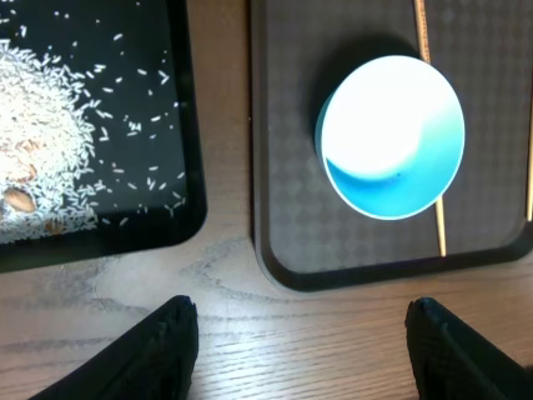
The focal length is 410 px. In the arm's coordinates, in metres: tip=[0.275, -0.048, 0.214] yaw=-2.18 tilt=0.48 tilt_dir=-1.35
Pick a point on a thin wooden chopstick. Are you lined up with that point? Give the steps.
Thin wooden chopstick: at (421, 26)
Going straight down, the gripper lands at: (207, 196)
Offset right in the picture ≈ 0.184 m
Offset up in the picture ≈ 0.133 m
Picture right, in the arm's axes = (cos(yaw), sin(yaw)) = (cos(-2.18), sin(-2.18)) = (-0.572, -0.820)
Picture up, in the arm's axes = (-sin(yaw), cos(yaw)) = (0.820, -0.572)
Move = offset right × picture right + offset up × picture up = 0.184 × (-0.572, -0.820) + 0.133 × (0.820, -0.572) = (0.004, -0.227) m
New position = tip + move = (0.275, -0.048) + (0.004, -0.227) = (0.279, -0.275) m
Distance to move = √(0.004² + (-0.227)²) = 0.227 m
Lined up (within 0.02 m)? 0.227 ≥ 0.02, so no
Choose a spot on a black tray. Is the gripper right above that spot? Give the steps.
Black tray: at (332, 13)
Going straight down, the gripper lands at: (207, 196)
Offset right in the picture ≈ 0.102 m
Offset up in the picture ≈ 0.137 m
Picture right, in the arm's axes = (cos(yaw), sin(yaw)) = (cos(-2.18), sin(-2.18)) = (-0.572, -0.820)
Picture up, in the arm's axes = (-sin(yaw), cos(yaw)) = (0.820, -0.572)
Move = offset right × picture right + offset up × picture up = 0.102 × (-0.572, -0.820) + 0.137 × (0.820, -0.572) = (0.054, -0.162) m
New position = tip + move = (0.275, -0.048) + (0.054, -0.162) = (0.329, -0.210) m
Distance to move = √(0.054² + (-0.162)²) = 0.171 m
Lined up (within 0.02 m)? 0.171 ≥ 0.02, so no
